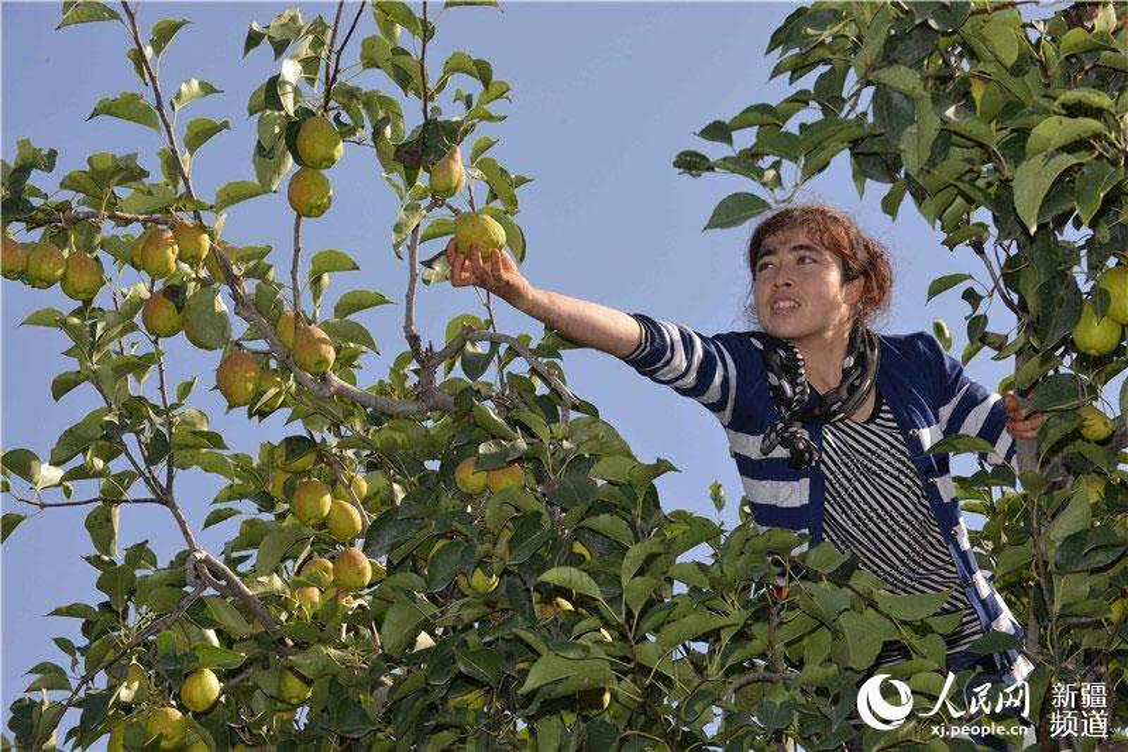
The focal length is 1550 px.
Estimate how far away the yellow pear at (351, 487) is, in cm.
357.6
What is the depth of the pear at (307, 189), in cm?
313.1
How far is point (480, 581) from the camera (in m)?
2.969
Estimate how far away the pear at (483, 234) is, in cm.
303.7
